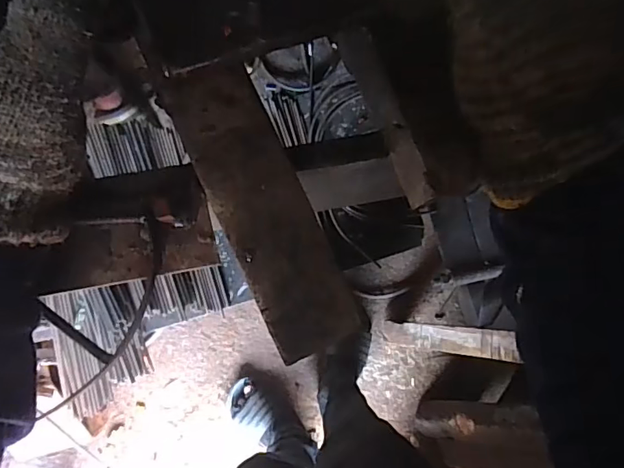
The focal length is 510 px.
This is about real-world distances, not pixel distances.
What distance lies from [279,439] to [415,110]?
997 mm

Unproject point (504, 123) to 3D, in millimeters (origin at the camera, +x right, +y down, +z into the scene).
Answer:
(90, -52, 238)

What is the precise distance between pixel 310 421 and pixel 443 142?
1.073 meters

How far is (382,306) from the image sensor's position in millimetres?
1269

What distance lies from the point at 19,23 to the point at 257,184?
126 mm

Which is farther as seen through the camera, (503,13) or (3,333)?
(3,333)

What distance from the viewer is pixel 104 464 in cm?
117.6

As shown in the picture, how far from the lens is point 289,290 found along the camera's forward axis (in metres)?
0.271

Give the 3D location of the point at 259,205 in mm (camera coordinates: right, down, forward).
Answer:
(-28, -15, 274)

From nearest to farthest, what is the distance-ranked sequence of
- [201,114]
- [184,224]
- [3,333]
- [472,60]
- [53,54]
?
1. [53,54]
2. [472,60]
3. [3,333]
4. [201,114]
5. [184,224]

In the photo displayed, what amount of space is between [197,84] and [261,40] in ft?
0.138

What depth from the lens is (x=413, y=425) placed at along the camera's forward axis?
1.240 metres

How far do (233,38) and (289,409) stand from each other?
3.444 feet

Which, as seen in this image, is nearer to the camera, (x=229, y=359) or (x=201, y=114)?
(x=201, y=114)

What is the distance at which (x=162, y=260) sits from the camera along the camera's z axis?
30.3 centimetres

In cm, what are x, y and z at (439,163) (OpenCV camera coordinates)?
(7.1, -4.0, 28.3)

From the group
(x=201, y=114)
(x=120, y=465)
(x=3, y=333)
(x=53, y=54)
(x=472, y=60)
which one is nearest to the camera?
(x=53, y=54)

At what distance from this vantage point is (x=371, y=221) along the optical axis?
2.993 ft

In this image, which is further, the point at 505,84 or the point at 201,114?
the point at 201,114

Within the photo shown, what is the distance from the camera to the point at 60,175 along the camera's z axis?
22.4 centimetres

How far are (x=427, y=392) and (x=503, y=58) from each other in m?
1.150

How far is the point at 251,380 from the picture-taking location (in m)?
1.209

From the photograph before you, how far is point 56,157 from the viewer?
0.711 ft
